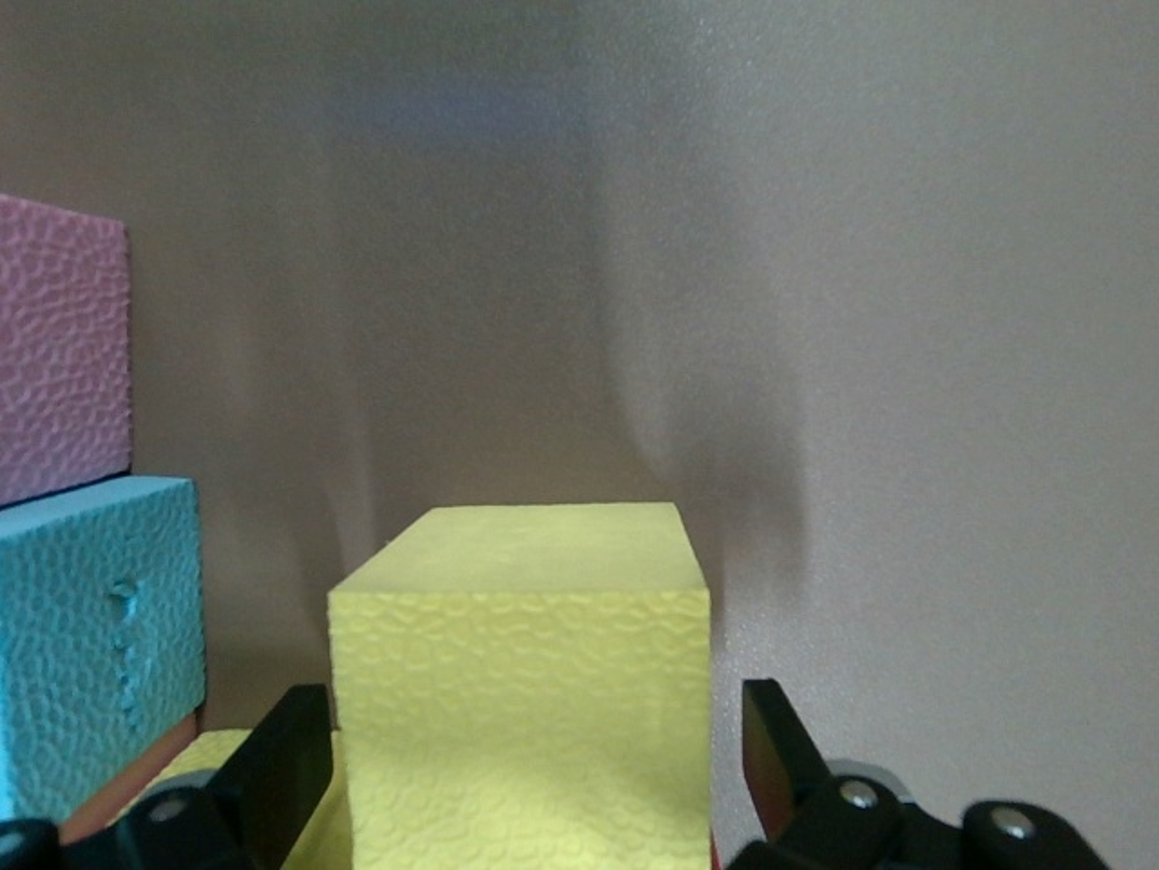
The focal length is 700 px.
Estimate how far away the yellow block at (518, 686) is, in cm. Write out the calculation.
Physical size ≈ 5.9 cm
Opposite edges: (332, 686), (708, 686)
Size in pixels = 708 − 332 = 376 px
Depth = focal length × physical size / size in pixels = 700 × 5.9 / 376 = 11.0 cm
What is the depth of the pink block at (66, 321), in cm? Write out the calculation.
Physical size ≈ 5.9 cm
Opposite edges: (66, 211), (66, 488)
Size in pixels = 488 − 211 = 277 px
Depth = focal length × physical size / size in pixels = 700 × 5.9 / 277 = 14.9 cm
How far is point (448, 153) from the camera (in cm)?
16.3
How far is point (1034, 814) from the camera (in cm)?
9.5
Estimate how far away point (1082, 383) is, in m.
0.165
